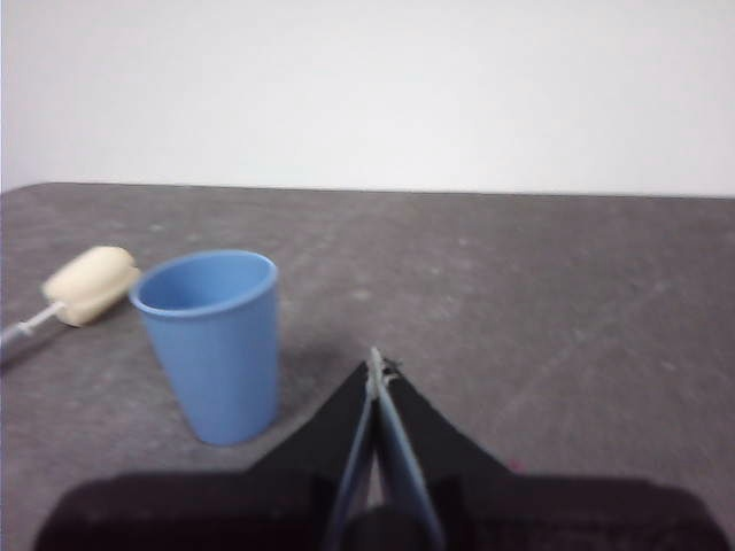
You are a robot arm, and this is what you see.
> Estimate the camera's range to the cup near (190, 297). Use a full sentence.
The camera sees the cup near (190, 297) at a depth of 13.5in.
